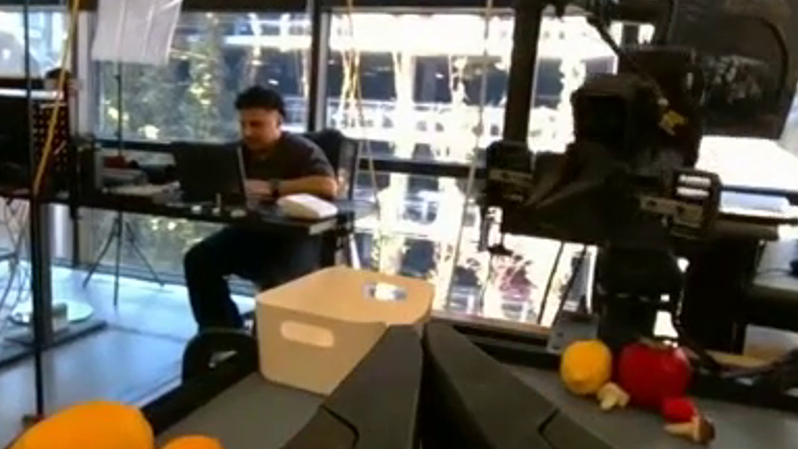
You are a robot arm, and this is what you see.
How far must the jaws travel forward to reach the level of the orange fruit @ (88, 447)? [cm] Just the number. 23.7
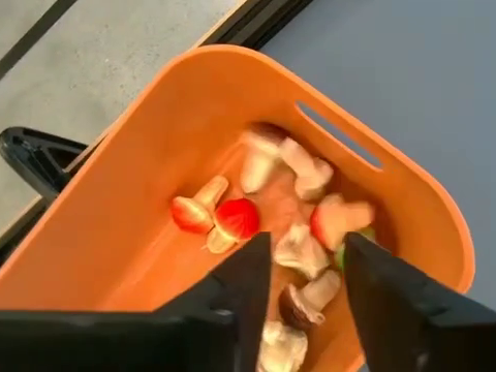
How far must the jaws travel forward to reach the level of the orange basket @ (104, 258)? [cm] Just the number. 6.5
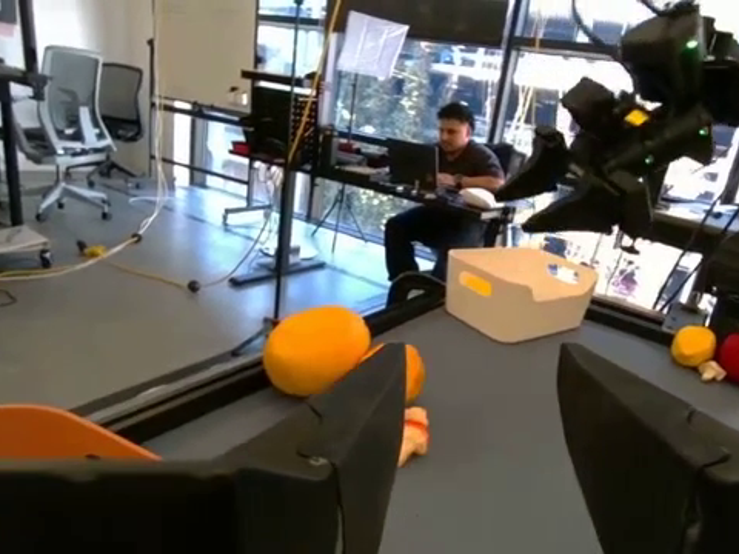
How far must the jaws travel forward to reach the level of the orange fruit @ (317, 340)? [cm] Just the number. 27.4
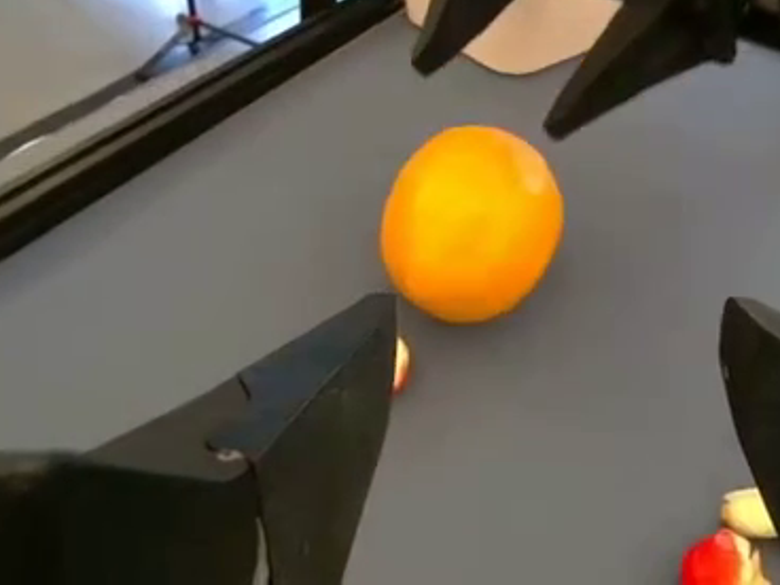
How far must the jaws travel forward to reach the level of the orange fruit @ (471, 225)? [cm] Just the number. 14.3
